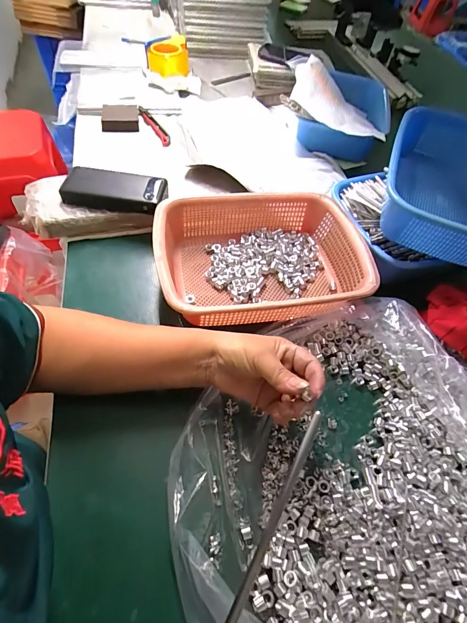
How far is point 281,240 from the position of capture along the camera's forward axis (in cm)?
54.8

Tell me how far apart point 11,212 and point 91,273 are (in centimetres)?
137.0

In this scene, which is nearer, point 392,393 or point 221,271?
point 392,393

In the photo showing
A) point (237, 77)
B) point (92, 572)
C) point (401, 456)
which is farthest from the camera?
point (237, 77)

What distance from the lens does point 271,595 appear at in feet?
0.98

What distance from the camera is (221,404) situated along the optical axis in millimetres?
394

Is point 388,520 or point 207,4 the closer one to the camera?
point 388,520

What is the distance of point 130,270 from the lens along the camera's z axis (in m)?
0.50

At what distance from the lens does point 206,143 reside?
0.80 m

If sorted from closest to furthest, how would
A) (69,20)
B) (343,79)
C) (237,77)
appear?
(343,79)
(237,77)
(69,20)

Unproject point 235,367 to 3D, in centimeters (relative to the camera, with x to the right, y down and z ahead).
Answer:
(0.2, 5.8, 33.8)

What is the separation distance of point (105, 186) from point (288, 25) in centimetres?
111.0

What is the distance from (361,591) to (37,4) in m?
2.01

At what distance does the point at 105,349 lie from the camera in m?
0.34

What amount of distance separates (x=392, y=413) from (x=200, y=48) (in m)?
1.07

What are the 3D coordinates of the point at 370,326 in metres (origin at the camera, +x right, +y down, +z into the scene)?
(0.191, 0.020, 0.453)

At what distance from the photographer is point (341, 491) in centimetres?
34.9

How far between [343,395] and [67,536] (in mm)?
338

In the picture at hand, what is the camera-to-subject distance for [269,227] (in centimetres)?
55.6

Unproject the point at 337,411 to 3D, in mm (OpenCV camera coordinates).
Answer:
(131, 126, 410)

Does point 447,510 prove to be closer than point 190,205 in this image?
Yes

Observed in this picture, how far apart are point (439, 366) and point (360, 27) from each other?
45.53 inches

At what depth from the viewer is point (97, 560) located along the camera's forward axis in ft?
1.01
